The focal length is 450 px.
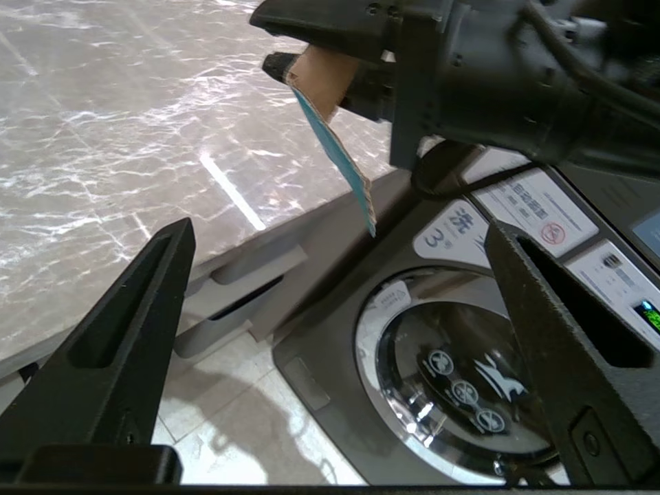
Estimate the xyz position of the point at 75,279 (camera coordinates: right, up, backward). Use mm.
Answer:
(-232, -29, -392)

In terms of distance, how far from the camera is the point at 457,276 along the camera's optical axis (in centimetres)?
82.0

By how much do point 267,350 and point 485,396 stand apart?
73.2 centimetres

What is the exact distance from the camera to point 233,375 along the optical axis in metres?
1.36

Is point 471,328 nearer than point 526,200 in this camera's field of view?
No

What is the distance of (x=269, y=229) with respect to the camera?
53.3 cm

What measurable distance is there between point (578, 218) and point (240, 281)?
0.67m

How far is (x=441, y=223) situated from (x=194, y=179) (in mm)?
430

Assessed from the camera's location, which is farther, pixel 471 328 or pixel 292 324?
pixel 292 324

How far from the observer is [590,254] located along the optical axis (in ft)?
2.27

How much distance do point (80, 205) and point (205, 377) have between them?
0.99m

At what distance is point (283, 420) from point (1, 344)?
112.8 cm

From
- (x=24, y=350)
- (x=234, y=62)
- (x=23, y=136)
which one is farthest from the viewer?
(x=234, y=62)

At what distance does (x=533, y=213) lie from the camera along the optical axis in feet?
2.37

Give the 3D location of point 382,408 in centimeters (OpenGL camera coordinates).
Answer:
(13.5, -42.1, -117.8)

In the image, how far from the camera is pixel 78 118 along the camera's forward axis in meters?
0.50

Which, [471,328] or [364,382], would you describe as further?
[364,382]

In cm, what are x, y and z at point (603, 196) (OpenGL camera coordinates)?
(39.1, 7.3, -66.5)

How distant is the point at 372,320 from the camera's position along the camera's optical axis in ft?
3.43

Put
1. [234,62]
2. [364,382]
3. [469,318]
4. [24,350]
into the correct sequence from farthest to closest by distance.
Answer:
1. [364,382]
2. [469,318]
3. [234,62]
4. [24,350]

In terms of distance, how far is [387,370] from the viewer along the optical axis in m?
1.15

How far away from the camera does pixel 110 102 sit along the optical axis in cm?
53.8

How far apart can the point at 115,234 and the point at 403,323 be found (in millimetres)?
743
